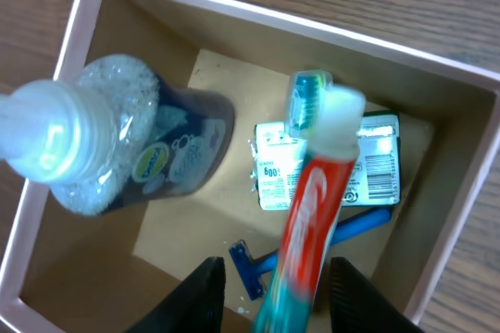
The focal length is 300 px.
Q1. Along the viewing direction, how far away is the box located at (92, 269)?
1) 4 centimeters
2) 12 centimeters
3) 7 centimeters
4) 21 centimeters
A1. 4)

Q2. Report the toothpaste tube located at (336, 112)'s offset above or below the gripper's aim line in the end effector's frame.
1) 4 centimeters down
2) 4 centimeters up
A2. 2)

Q3. Moving forward 10 centimeters along where it's aimed, does the hand stay short of the toothpaste tube located at (336, 112)?
1) No
2) Yes
A3. 1)

Q4. How far left or right of the fingertips is the toothpaste tube located at (336, 112)?
1) 3 centimeters to the left
2) 3 centimeters to the right
A4. 2)

Q5. What's the horizontal offset of the box located at (92, 269) from the tool tip in this view?
1) 13 centimeters to the left
2) 13 centimeters to the right
A5. 1)

